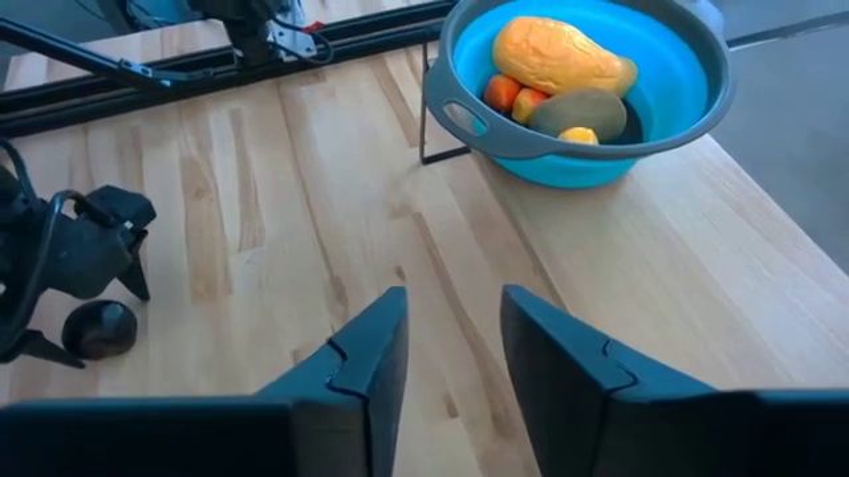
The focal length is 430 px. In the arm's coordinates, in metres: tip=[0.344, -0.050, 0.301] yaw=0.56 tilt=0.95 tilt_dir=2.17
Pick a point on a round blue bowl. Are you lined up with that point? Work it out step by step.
Round blue bowl: at (646, 31)
Going straight down, the gripper lands at: (454, 460)
Gap right in the image ≈ 0.166 m
Gap up in the image ≈ 0.285 m
Image right, in the arm's axes = (cos(yaw), sin(yaw)) = (cos(0.56), sin(0.56)) = (0.847, 0.531)
Image up, in the arm's axes = (-sin(yaw), cos(yaw)) = (-0.531, 0.847)
Move = gap right · image right + gap up · image up = 0.166 · (0.847, 0.531) + 0.285 · (-0.531, 0.847) = (-0.011, 0.330) m
Target = tip + move = (0.344, -0.050) + (-0.011, 0.330) = (0.333, 0.280) m
Distance to move = √((-0.011)² + 0.330²) = 0.330 m
Lined up (within 0.02 m)? 0.330 ≥ 0.02, so no
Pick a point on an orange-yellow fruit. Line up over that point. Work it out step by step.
Orange-yellow fruit: at (547, 54)
Going straight down, the gripper lands at: (454, 460)
Gap right in the image ≈ 0.081 m
Gap up in the image ≈ 0.257 m
Image right, in the arm's axes = (cos(yaw), sin(yaw)) = (cos(0.56), sin(0.56)) = (0.847, 0.531)
Image up, in the arm's axes = (-sin(yaw), cos(yaw)) = (-0.531, 0.847)
Move = gap right · image right + gap up · image up = 0.081 · (0.847, 0.531) + 0.257 · (-0.531, 0.847) = (-0.068, 0.261) m
Target = tip + move = (0.344, -0.050) + (-0.068, 0.261) = (0.276, 0.211) m
Distance to move = √((-0.068)² + 0.261²) = 0.270 m
Lined up to begin with (within 0.02 m)? 0.270 ≥ 0.02, so no
